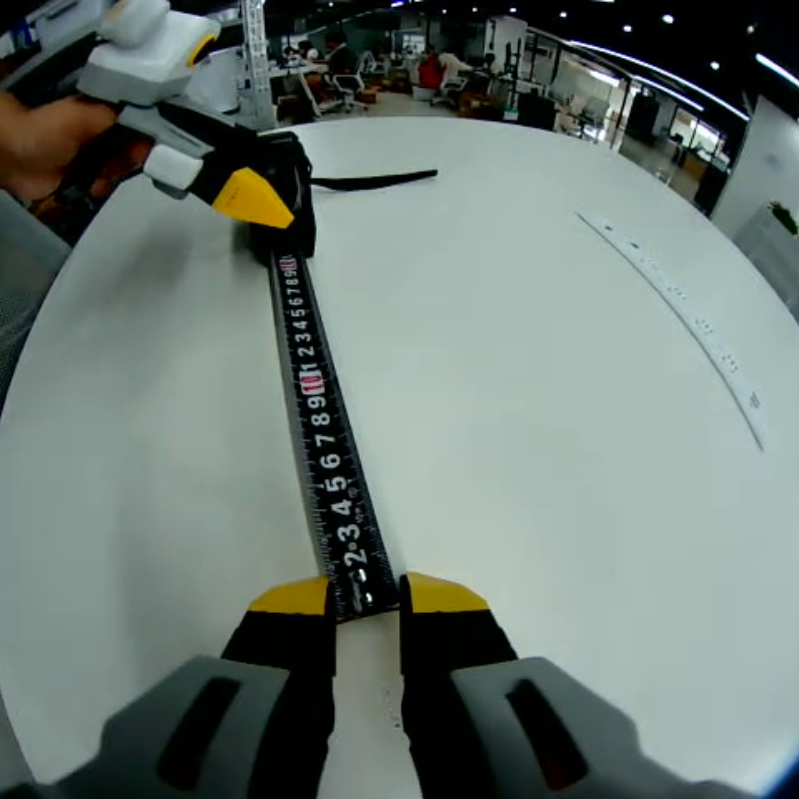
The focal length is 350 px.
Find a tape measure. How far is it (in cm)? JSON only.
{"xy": [342, 516], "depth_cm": 12.2}
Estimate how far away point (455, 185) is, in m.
0.298
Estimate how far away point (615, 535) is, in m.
0.129
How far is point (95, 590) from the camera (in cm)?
11.3
